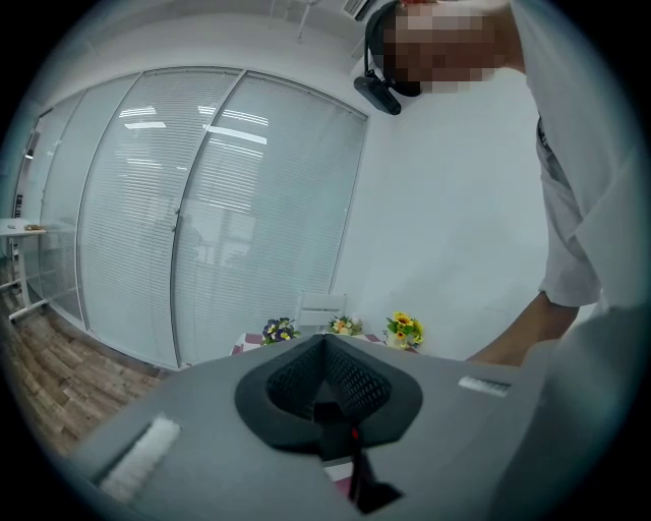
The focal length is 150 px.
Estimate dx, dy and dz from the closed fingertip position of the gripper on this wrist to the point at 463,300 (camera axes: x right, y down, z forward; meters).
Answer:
(0.612, 0.135, 0.437)

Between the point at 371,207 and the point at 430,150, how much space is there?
1.892 feet

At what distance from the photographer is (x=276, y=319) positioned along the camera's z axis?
995 mm

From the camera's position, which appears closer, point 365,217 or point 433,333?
point 433,333

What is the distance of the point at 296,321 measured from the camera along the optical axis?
987 millimetres

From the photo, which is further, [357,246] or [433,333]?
[357,246]

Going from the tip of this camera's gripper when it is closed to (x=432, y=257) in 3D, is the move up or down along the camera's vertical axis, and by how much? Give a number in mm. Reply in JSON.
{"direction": "up", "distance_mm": 61}

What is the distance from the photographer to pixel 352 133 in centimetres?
98.1

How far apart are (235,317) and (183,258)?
498 mm

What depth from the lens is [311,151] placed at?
2.973 feet

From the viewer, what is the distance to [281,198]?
89.9cm

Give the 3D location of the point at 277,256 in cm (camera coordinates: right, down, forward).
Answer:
(-31.4, -1.5, 94.8)

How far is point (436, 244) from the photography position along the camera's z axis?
2.348 feet

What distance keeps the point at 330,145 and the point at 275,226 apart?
698 mm

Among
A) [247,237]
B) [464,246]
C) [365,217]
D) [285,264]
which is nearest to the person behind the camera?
[464,246]

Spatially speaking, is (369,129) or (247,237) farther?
(369,129)

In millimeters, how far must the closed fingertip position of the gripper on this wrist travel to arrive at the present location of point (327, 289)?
1010

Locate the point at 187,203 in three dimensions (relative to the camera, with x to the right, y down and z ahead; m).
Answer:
(-0.813, -0.330, 0.686)

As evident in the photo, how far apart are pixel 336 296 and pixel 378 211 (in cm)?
72.9

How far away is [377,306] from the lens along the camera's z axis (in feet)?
3.31

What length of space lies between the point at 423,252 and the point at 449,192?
0.37m

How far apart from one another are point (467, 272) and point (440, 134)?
2.885 ft

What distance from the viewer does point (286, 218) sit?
3.054 ft

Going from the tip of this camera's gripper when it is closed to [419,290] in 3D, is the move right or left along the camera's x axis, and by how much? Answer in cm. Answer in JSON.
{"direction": "right", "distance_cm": 50.5}

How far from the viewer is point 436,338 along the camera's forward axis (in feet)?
2.01

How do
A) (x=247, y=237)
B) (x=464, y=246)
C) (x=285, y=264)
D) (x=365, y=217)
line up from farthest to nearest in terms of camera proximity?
1. (x=365, y=217)
2. (x=285, y=264)
3. (x=247, y=237)
4. (x=464, y=246)

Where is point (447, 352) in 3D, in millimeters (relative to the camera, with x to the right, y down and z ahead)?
(569, 441, 547)
